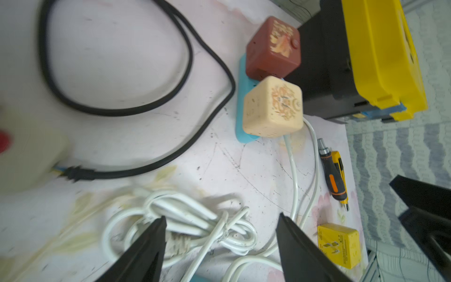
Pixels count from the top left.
If someone blew on the screwdriver at pixel (334,180) from the side facing away from the middle of the photo, which way would it drift in the image, right or left?
[a] left
[b] right
[a] left
Cutting a taut straight cable from the camera to each object, which object, the screwdriver at pixel (334,180) or the red cube socket at pixel (273,49), gets the longer cable?
[a] the screwdriver
[b] the red cube socket
[a] the screwdriver
Would a sideways shift to the camera's left take the gripper away from or toward the beige cube at pixel (273,112)?
[a] toward
[b] away from
[b] away from
If this photo were flipped upside down, would the beige cube at pixel (273,112) appear below the red cube socket at pixel (273,49)?
[a] yes
[b] no
[b] no
If the photo were flipped vertically, which side would the screwdriver at pixel (334,180) be on, left or right?
[a] left
[b] right
[b] right
